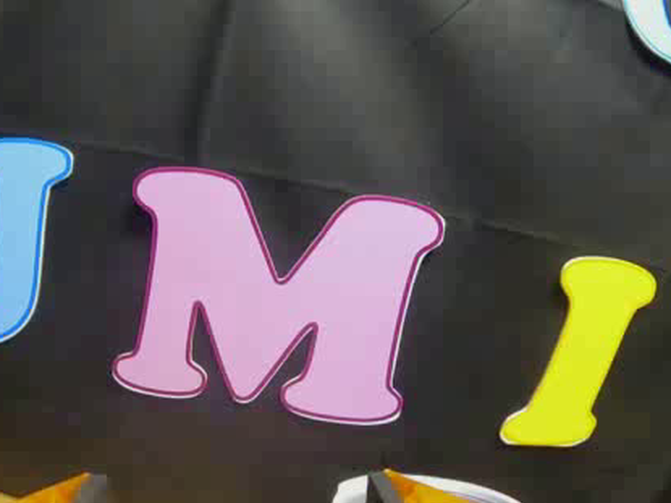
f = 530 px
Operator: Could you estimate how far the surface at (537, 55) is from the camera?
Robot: 561 mm
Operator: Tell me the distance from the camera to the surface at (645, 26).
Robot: 567 mm
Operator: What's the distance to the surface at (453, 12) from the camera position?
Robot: 546 mm
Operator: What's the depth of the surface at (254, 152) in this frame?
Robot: 543 mm
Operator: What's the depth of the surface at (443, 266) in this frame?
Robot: 581 mm
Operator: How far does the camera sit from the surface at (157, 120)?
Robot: 530 mm
